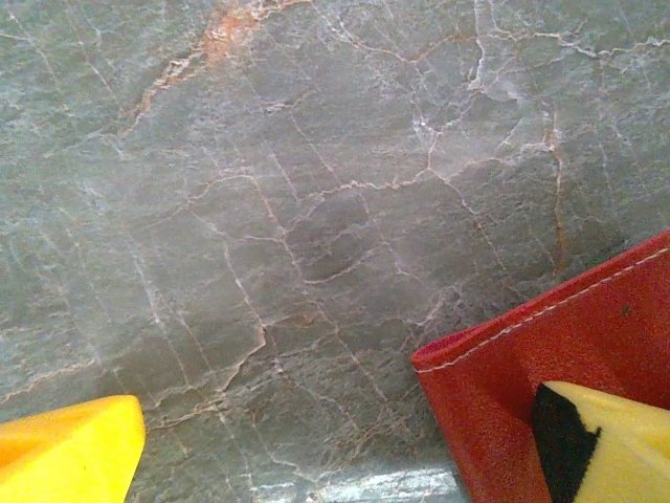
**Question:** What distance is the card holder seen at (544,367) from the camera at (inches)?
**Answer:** 3.8 in

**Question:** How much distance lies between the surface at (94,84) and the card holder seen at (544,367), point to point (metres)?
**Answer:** 0.127 m

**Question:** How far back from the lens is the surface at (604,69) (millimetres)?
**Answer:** 105 mm

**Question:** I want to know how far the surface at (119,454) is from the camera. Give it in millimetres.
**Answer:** 86 mm

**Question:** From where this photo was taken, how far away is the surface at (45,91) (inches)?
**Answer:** 3.8 in

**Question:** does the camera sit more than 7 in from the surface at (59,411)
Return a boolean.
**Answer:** False

